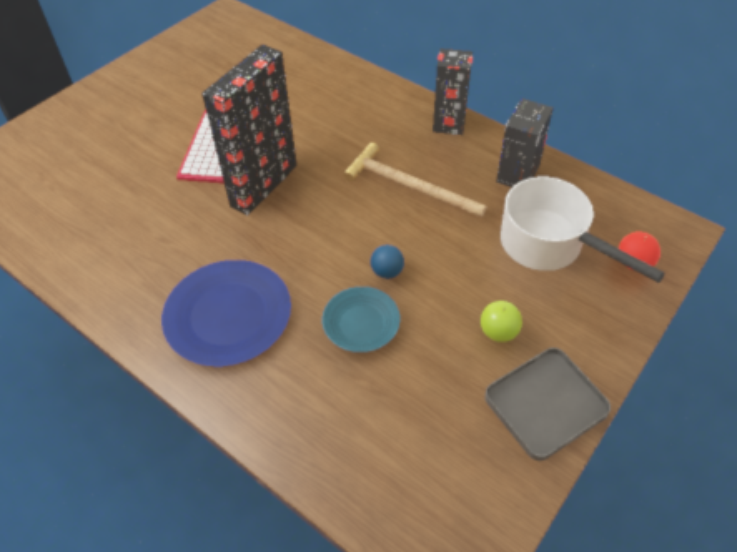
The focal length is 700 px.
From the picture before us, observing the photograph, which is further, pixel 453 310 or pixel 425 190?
pixel 425 190

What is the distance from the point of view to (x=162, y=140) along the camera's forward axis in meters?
1.628

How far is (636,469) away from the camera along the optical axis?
2074mm

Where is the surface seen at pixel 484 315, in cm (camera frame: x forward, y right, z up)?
(125.5, 21.0, -6.9)

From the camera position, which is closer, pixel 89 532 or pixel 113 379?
pixel 89 532

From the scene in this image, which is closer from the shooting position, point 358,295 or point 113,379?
point 358,295

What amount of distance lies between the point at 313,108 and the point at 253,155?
1.149ft

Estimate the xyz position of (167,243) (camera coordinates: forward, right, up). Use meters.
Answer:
(1.438, -0.412, 0.068)

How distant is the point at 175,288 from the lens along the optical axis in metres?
1.348

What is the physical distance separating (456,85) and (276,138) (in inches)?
16.29

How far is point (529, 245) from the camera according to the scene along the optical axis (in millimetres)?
1332

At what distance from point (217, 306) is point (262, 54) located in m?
0.491

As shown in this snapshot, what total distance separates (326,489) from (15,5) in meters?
2.228

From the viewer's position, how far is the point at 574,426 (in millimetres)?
1177

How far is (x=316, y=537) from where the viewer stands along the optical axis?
1980mm

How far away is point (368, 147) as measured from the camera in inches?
61.68

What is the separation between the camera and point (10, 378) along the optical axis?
2.300 m

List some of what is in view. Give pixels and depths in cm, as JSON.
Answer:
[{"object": "pot", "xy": [556, 220], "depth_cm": 145.3}, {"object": "plate", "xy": [360, 318], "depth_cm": 131.4}, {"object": "tray", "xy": [546, 403], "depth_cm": 120.3}]
